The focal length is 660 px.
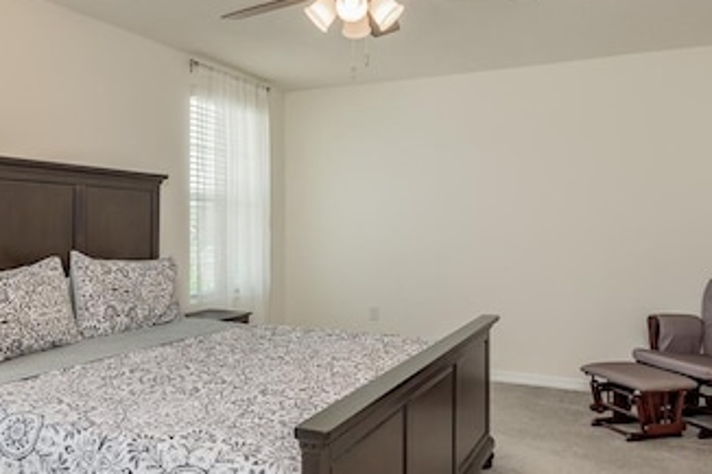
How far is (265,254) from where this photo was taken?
5563 millimetres

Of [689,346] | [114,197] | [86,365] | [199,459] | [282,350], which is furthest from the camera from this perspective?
[689,346]

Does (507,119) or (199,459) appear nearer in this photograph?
(199,459)

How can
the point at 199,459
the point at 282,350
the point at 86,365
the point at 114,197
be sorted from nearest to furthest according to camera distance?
the point at 199,459 < the point at 86,365 < the point at 282,350 < the point at 114,197

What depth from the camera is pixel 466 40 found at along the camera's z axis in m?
4.51

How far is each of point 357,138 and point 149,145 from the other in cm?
207

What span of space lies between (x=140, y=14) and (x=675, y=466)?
3868mm

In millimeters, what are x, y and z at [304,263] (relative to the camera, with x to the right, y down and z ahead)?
(-500, 242, 6149)

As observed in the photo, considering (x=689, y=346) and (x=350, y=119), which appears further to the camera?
(x=350, y=119)

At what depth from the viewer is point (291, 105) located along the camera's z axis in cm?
614

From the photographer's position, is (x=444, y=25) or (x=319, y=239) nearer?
(x=444, y=25)

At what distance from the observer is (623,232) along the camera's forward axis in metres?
5.11

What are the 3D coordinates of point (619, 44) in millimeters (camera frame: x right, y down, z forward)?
(1800, -1335, 4735)

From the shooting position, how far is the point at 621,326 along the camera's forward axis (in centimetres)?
512

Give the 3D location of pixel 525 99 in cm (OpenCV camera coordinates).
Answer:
(131, -108, 530)

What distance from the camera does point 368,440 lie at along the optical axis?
1946 millimetres

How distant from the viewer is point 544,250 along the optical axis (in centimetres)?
532

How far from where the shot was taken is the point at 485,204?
17.9 feet

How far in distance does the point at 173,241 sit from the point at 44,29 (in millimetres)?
1659

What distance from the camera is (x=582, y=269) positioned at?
522 centimetres

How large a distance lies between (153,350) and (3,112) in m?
1.57

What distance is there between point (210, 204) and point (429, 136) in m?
1.94

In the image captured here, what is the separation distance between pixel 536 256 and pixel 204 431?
13.0ft
